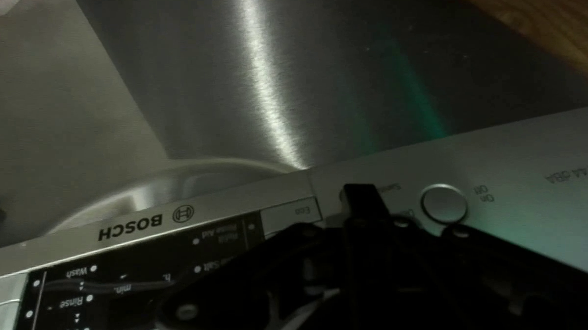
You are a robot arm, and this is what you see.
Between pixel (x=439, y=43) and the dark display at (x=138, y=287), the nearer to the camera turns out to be the dark display at (x=138, y=287).
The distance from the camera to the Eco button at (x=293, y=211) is 17.7 cm.
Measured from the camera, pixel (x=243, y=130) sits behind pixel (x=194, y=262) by 9.3 cm.
